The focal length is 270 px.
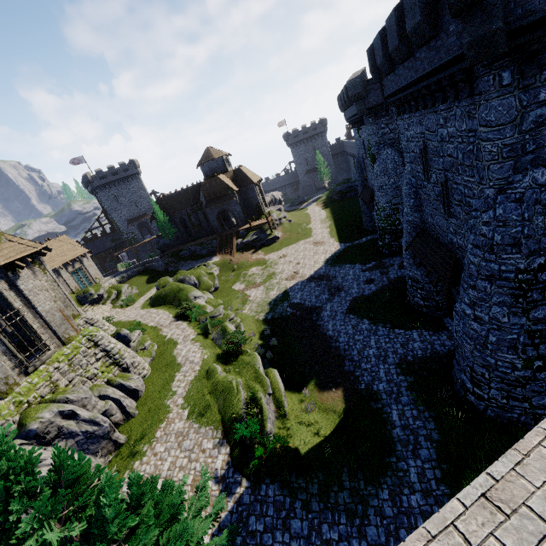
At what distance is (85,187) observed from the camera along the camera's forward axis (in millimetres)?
63938

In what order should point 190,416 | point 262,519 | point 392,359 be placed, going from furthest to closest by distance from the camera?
point 392,359 → point 190,416 → point 262,519

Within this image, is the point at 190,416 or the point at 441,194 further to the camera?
the point at 190,416

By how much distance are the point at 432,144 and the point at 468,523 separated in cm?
1476

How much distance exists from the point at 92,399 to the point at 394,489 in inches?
626

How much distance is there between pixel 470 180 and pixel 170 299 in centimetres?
2815

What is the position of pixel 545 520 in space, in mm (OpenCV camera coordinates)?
(2110, 1918, 2113)

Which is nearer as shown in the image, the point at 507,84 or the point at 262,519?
the point at 507,84

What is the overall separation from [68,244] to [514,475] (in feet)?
159

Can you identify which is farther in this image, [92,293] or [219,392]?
[92,293]

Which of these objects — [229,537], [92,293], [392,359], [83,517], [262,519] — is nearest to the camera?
[83,517]

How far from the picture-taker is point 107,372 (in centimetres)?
1792

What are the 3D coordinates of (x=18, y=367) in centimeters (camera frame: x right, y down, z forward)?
(-1331, 493, 1427)

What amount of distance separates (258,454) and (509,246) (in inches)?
514

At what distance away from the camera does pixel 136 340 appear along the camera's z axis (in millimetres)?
22891

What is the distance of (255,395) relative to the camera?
14.9 m

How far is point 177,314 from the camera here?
2783 cm

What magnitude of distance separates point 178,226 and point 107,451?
43870mm

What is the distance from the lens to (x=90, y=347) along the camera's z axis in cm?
1755

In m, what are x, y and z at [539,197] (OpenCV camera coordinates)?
(8.58, -2.43, 8.78)

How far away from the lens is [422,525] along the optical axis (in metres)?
2.35

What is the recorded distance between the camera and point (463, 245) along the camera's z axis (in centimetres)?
1253

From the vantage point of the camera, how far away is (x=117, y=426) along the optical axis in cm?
1586
